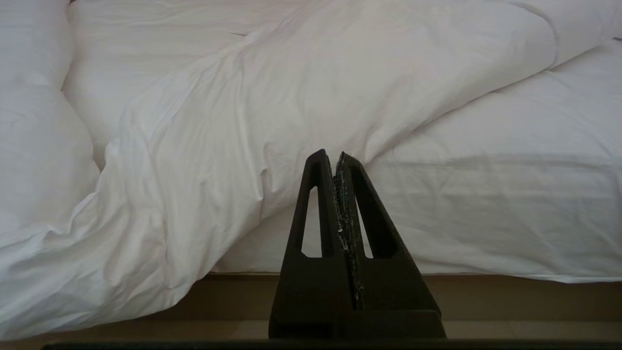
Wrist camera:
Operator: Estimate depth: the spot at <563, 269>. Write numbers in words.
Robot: fifty-six centimetres
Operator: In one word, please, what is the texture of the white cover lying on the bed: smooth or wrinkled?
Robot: Wrinkled
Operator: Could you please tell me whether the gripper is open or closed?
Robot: It is closed.
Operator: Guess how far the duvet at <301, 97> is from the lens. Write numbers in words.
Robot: thirty-nine centimetres
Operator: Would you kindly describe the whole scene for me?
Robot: A dark gripper points towards a bed with white bedding. A rumpled white cover lies diagonally across the bed, with one end hanging over the edge. A strip of brownish surface shows below the bedding.
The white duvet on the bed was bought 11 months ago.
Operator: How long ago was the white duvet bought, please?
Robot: The white duvet was bought 11 months ago.
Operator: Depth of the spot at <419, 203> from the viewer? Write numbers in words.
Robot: forty-five centimetres
